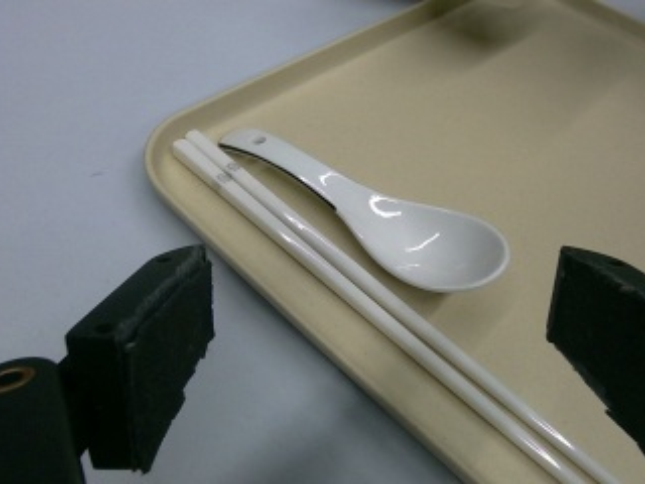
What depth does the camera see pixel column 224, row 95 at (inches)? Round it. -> 9 inches
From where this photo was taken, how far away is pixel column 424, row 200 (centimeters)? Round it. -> 21 centimeters
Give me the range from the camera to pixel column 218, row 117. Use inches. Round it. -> 9 inches
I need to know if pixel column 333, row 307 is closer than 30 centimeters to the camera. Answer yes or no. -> yes
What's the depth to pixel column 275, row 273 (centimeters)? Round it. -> 17 centimeters
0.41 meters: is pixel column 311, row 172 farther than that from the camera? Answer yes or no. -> no
